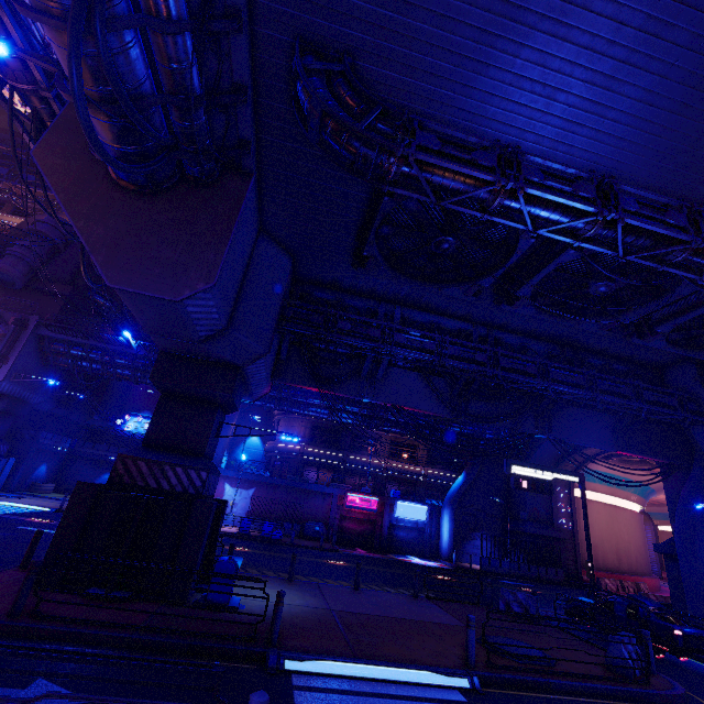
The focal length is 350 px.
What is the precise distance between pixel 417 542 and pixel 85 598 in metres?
32.1

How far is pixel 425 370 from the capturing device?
60.7ft

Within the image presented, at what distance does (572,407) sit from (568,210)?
15.7 metres

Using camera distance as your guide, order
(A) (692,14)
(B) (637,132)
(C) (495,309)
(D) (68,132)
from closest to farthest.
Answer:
(A) (692,14) < (B) (637,132) < (D) (68,132) < (C) (495,309)

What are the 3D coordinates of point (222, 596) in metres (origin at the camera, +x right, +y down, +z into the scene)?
(-3.74, 7.09, 10.20)

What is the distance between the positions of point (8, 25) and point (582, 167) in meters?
16.6

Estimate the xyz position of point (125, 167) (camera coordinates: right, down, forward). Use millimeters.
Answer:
(-4997, -4073, 7781)

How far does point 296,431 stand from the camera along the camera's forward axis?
42.3 m

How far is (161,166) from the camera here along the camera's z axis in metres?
9.77

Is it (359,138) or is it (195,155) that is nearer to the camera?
(359,138)

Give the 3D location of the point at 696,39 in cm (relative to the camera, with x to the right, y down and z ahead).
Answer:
(689, -625, 703)

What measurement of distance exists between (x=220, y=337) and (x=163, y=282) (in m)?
3.24

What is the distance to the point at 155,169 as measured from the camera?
31.9 ft

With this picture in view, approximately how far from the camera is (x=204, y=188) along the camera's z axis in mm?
10586

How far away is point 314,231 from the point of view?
1370cm

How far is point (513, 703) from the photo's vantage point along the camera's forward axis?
779cm

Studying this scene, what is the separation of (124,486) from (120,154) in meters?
9.70

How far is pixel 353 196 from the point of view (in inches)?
467

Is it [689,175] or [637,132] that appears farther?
[689,175]

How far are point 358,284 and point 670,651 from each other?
60.1 feet

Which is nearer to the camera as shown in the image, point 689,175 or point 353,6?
point 353,6

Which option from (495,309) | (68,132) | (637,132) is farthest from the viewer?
(495,309)

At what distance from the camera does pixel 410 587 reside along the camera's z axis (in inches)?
731
